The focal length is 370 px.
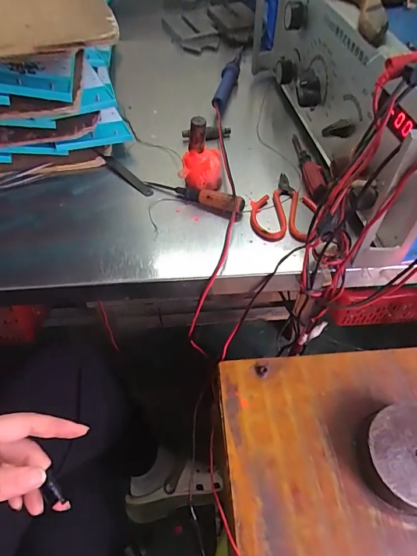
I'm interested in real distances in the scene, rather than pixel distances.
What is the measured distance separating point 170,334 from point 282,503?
0.64 metres

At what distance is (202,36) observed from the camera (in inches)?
28.11

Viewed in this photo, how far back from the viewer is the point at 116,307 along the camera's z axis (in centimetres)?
91.7

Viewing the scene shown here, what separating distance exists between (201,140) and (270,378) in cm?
27.9

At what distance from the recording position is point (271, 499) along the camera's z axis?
364 mm

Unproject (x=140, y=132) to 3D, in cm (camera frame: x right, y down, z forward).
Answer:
(-12.0, -25.5, 65.3)

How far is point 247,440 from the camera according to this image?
1.311 feet

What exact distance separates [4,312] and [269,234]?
29.86 inches

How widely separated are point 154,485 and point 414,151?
729mm

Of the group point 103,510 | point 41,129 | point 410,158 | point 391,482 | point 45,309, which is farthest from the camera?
point 45,309

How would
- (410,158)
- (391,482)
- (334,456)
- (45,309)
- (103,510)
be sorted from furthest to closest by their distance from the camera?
(45,309)
(103,510)
(334,456)
(391,482)
(410,158)

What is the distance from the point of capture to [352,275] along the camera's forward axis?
0.39 meters

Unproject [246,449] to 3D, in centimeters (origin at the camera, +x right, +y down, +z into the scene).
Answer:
(3.9, 18.0, 39.0)

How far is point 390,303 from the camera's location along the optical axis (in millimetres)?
937

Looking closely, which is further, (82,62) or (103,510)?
(103,510)

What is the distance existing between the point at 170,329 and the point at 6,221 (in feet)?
1.82

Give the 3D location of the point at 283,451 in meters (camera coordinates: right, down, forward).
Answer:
(0.079, 0.182, 0.389)

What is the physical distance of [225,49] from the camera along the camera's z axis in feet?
2.39

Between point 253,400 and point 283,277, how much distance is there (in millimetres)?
145

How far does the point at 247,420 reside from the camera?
0.41m

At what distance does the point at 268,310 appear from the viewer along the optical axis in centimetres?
101.8

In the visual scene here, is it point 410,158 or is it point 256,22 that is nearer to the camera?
point 410,158
